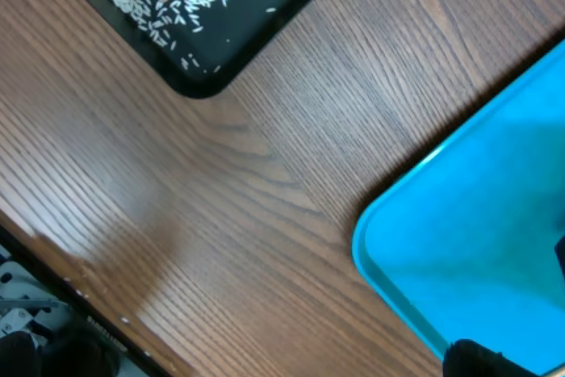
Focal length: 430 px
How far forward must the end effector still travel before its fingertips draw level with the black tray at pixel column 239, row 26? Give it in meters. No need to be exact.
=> 0.26 meters.
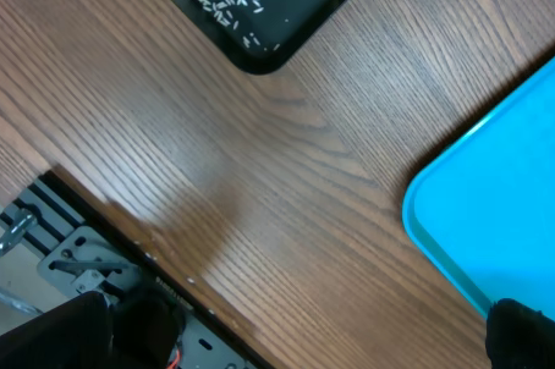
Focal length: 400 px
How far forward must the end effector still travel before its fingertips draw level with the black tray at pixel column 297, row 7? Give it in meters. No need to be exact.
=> 0.26 meters.
